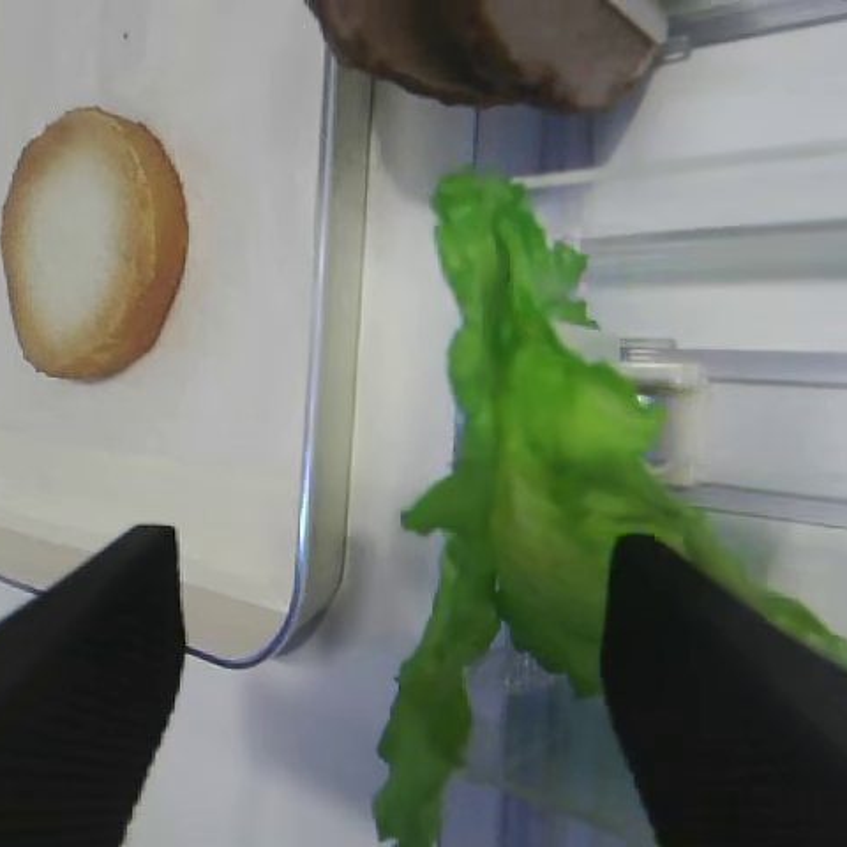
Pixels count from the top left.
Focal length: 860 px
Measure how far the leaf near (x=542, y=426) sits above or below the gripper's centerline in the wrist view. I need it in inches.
up 0.9 in
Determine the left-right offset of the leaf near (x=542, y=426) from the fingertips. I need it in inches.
right 0.7 in
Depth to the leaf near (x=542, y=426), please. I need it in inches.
4.6 in
